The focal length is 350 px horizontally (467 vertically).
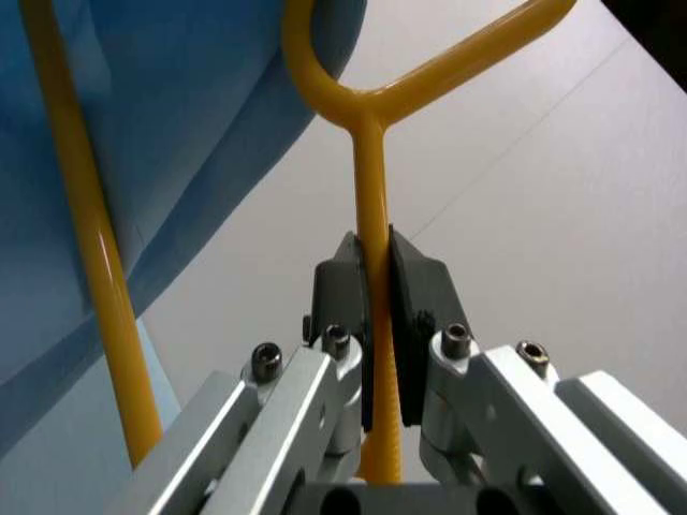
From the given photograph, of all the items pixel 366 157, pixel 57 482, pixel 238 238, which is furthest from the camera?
pixel 238 238

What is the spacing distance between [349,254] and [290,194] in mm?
650

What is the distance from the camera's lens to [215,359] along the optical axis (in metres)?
0.61

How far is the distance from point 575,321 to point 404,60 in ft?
1.95

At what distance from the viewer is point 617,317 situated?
75.8 centimetres

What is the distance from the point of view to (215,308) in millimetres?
644

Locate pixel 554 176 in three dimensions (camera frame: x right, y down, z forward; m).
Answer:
(0.534, -0.157, 0.862)

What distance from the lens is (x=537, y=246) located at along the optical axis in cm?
79.8

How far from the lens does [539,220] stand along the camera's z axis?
2.691 ft

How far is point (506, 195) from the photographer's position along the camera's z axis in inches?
32.82

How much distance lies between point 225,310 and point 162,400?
5.97 inches

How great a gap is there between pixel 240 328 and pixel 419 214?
43.1 cm

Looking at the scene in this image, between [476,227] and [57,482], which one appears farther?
[476,227]

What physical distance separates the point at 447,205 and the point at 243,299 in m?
0.48

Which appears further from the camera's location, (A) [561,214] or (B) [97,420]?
(A) [561,214]

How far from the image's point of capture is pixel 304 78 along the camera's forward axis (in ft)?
0.43

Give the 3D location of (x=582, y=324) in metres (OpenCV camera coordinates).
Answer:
(0.524, 0.104, 0.748)

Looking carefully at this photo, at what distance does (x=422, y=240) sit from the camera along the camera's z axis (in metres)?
0.77

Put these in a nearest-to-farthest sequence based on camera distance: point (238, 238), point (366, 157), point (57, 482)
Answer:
1. point (366, 157)
2. point (57, 482)
3. point (238, 238)

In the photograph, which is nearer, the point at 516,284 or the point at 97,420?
the point at 97,420

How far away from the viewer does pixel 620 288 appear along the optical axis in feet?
2.56

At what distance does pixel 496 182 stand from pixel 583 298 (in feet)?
0.89

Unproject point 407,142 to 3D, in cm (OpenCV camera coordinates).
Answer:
(16.4, -21.7, 85.4)
